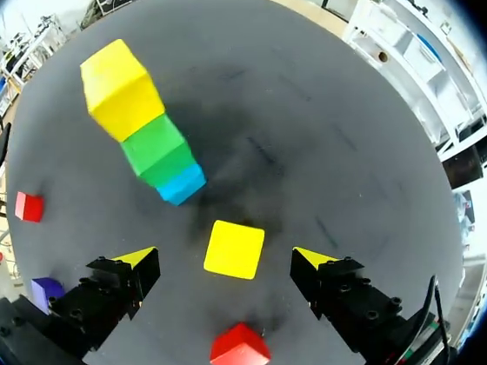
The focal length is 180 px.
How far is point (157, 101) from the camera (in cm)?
8.1
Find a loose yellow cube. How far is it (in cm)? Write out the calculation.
Location: (234, 250)
Endpoints: (208, 244), (260, 255)
Size in the image = √((260 - 208)² + (255 - 244)²) = 53 px
Actual size ≈ 3.0 cm
Depth = focal length · actual size / size in the image = 180 · 3.0 / 53 = 10.2 cm
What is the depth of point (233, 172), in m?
0.143
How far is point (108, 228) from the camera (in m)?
0.129
